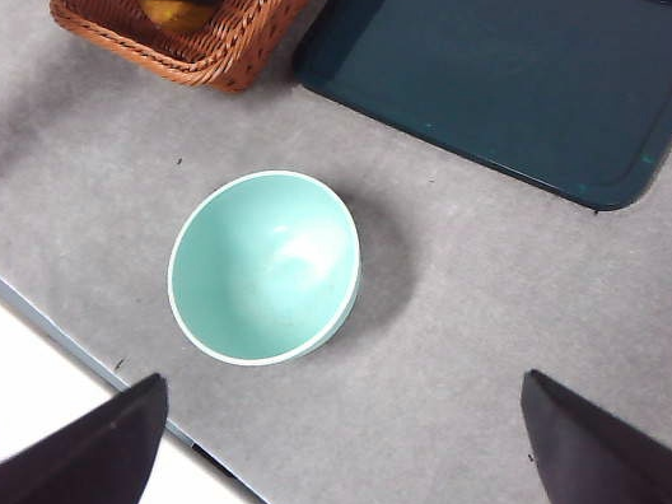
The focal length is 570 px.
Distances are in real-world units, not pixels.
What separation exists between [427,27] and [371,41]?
4.3cm

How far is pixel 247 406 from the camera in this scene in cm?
36.9

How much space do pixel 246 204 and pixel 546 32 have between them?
238 millimetres

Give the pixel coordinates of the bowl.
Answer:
(265,269)

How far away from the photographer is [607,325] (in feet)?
1.069

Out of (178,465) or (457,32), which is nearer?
(178,465)

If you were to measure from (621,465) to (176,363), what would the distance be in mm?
348

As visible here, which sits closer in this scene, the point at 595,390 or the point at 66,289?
the point at 595,390

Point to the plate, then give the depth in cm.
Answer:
[519,70], 39.3 cm

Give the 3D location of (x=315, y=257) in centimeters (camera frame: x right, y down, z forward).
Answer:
(-1.4, 0.4, 39.2)

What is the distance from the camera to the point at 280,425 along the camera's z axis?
35.9cm

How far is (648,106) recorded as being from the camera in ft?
1.177

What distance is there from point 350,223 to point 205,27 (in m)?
0.250

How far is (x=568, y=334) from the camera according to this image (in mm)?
330

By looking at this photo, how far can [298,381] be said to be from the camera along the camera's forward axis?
366mm

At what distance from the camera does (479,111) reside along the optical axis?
0.390 meters

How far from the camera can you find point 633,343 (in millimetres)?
319

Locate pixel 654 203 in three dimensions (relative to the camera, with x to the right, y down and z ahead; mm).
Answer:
(190, -29, 341)

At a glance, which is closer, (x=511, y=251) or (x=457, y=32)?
(x=511, y=251)
